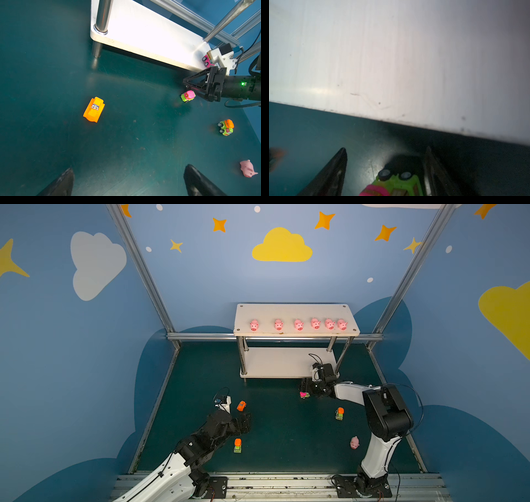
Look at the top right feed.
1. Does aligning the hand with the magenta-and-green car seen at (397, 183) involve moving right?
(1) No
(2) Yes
2
